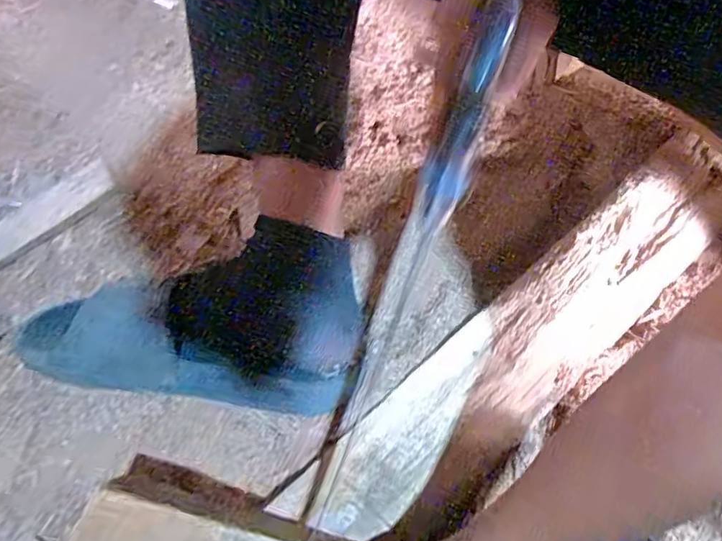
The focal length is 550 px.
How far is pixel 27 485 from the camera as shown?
0.509 m

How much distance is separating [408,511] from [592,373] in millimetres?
186

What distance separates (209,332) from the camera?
0.475 m

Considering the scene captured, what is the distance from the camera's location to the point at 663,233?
47.3 cm

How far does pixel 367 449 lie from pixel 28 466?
0.275m

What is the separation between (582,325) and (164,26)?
63.8 cm

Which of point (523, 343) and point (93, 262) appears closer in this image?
point (523, 343)

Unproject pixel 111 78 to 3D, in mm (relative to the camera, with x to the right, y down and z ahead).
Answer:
(-291, -235, 704)

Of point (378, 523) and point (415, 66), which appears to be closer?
point (378, 523)

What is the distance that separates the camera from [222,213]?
1.960 ft

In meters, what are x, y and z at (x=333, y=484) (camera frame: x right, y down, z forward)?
(-0.014, 0.155, 0.436)

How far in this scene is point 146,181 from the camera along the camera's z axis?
0.639 m

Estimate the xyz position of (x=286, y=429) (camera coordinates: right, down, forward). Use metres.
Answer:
(-0.054, 0.127, 0.484)

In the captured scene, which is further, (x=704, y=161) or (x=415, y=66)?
(x=415, y=66)

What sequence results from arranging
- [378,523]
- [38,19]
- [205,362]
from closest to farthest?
[378,523], [205,362], [38,19]

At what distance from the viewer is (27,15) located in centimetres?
77.2

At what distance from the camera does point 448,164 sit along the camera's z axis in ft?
1.029

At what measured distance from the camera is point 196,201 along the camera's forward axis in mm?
616

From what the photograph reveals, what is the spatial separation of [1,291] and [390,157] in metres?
0.389

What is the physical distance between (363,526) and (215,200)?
13.87 inches

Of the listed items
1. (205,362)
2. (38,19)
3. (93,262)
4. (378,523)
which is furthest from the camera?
(38,19)

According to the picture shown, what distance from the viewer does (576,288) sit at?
454 mm
